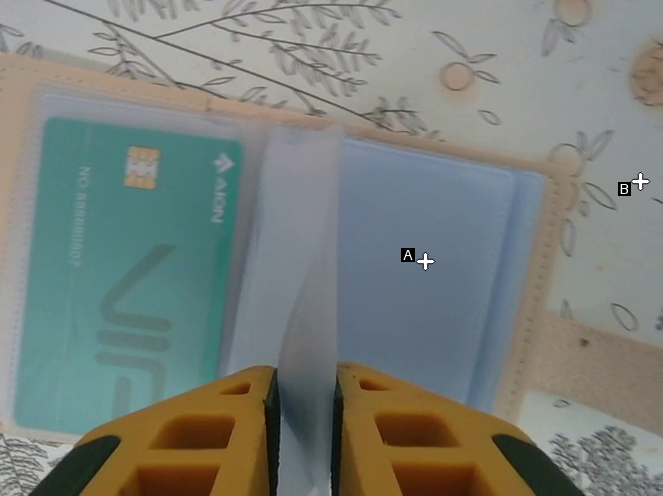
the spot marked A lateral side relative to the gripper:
right
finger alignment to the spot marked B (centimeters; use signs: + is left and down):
-9.6, -2.8
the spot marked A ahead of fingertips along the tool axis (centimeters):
4.0
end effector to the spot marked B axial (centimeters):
4.9
